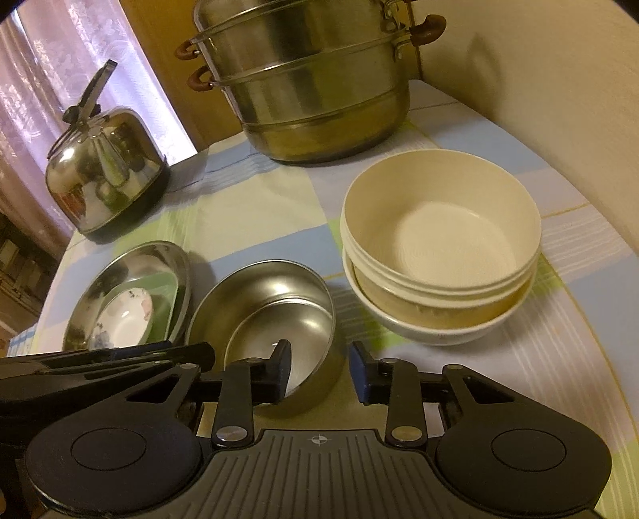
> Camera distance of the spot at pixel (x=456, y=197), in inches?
Its depth is about 8 in.
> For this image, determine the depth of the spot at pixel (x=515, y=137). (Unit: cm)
It's 32 cm away.
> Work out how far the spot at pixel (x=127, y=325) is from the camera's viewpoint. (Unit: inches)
Roughly 11 in from the viewpoint.
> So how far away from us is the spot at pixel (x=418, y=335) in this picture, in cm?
Looks like 15 cm.
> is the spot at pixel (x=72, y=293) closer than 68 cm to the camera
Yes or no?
Yes
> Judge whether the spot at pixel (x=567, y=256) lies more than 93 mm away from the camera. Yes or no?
Yes
